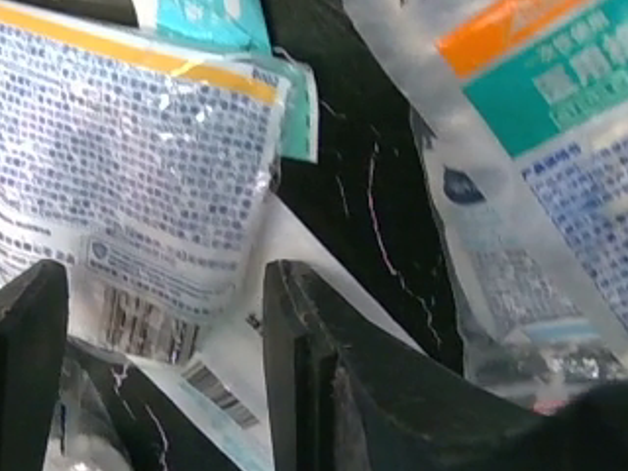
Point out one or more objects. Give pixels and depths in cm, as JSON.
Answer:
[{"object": "packet", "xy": [116, 191], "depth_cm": 14.7}]

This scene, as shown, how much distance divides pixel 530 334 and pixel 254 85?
0.213 feet

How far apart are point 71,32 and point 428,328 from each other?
89 mm

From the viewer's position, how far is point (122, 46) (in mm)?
137

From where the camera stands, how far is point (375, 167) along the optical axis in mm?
143

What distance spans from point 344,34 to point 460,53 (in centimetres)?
2.9

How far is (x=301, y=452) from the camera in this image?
0.349 ft

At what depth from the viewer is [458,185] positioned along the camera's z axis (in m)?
0.127

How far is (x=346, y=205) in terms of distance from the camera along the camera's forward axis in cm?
14.8

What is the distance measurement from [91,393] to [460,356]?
92 mm

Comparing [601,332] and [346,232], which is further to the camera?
[346,232]

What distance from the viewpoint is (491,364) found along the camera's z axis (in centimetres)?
15.1

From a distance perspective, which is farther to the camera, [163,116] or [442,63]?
[163,116]

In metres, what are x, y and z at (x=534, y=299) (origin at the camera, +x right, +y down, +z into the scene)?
(0.037, 0.010, 0.137)

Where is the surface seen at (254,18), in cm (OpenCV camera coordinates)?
(-1.1, -3.8, 13.3)

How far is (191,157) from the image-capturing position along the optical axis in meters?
0.139

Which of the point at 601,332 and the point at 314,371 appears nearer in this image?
the point at 314,371

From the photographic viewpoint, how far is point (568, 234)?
0.120 meters
